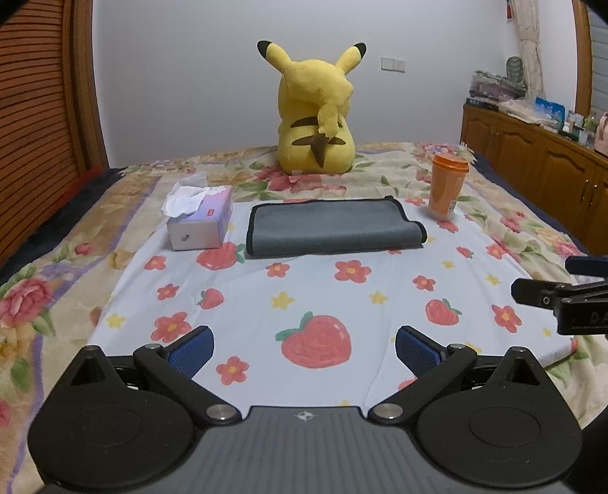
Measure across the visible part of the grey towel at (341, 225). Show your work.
True size ≈ 28.7 cm
Opposite edges: (247, 231), (411, 221)
Apparent size = √((411 − 247)² + (231 − 221)²) = 164 px
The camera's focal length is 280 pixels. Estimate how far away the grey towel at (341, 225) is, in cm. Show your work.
Distance from the camera = focal length × true size ÷ apparent size = 280 × 28.7 ÷ 164 = 49.0 cm
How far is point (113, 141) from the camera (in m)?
1.465
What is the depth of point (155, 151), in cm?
157.9
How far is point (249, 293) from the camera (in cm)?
36.6
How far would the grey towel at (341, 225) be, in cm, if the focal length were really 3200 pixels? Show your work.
Distance from the camera = focal length × true size ÷ apparent size = 3200 × 28.7 ÷ 164 = 560.0 cm
